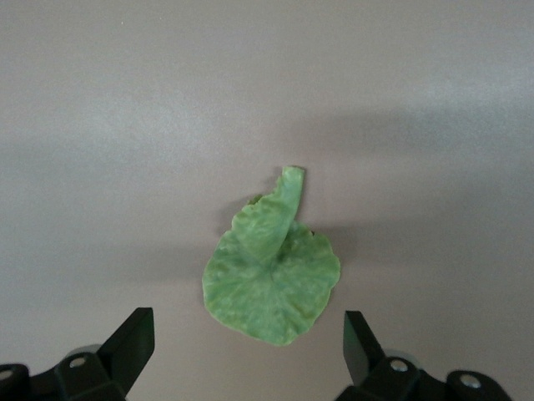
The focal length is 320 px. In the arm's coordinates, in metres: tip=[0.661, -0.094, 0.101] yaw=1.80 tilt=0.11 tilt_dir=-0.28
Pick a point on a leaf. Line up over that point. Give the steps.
Leaf: at (272, 276)
Going straight down, the gripper lands at: (261, 265)
Gap right in the picture ≈ 0.007 m
Gap up in the picture ≈ -0.015 m
Picture right, in the arm's axes = (cos(yaw), sin(yaw)) = (cos(1.80), sin(1.80)) = (-0.227, 0.974)
Picture up, in the arm's axes = (-sin(yaw), cos(yaw)) = (-0.974, -0.227)
Move = gap right × picture right + gap up × picture up = 0.007 × (-0.227, 0.974) + (-0.015) × (-0.974, -0.227) = (0.013, 0.010) m
Goal = tip + move = (0.661, -0.094) + (0.013, 0.010) = (0.674, -0.084) m
Distance to move = √(0.013² + 0.010²) = 0.016 m
Lined up to begin with (within 0.02 m)? 0.016 < 0.02, so yes
